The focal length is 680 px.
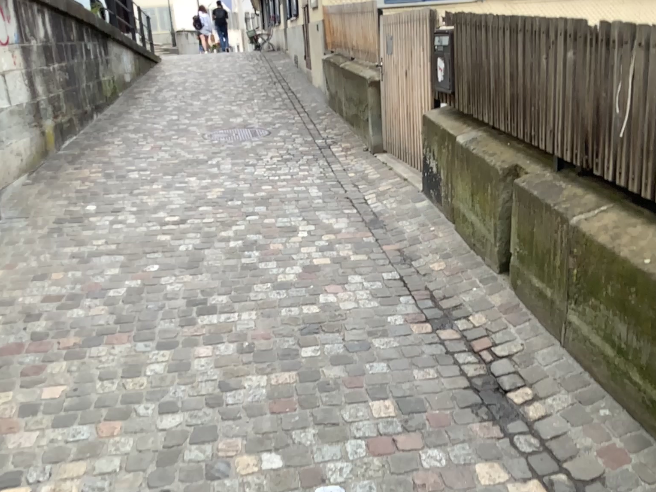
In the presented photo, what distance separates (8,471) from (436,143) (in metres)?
3.11

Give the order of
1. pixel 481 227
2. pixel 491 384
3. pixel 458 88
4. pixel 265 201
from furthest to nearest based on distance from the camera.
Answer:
pixel 265 201 → pixel 458 88 → pixel 481 227 → pixel 491 384

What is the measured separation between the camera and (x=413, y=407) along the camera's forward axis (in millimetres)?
2490

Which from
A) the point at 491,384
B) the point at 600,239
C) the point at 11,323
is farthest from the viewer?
the point at 11,323

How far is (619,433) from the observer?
2.21 m

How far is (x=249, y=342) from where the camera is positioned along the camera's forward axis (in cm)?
300

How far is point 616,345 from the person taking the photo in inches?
91.2

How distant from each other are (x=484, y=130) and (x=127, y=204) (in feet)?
8.74

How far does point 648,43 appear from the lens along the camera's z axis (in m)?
2.18

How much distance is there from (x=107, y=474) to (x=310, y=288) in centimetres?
154

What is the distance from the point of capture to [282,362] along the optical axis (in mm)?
2825

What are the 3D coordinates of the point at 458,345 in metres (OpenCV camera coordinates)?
(0.56, 0.43, 2.88)

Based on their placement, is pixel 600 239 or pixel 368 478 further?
pixel 600 239

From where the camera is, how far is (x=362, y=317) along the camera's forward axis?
3.19 meters

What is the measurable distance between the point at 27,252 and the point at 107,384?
1.77m

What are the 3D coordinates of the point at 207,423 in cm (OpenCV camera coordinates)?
(-43, 63, 244)

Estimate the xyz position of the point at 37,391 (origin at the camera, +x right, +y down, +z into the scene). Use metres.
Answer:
(-1.13, 0.56, 2.69)

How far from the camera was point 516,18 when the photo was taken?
313 centimetres

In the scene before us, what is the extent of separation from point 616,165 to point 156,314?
2.16 meters

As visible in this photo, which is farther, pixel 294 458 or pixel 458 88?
pixel 458 88

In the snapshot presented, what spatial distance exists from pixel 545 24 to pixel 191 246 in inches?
94.2

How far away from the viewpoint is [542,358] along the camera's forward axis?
268 centimetres

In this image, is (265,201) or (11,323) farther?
(265,201)
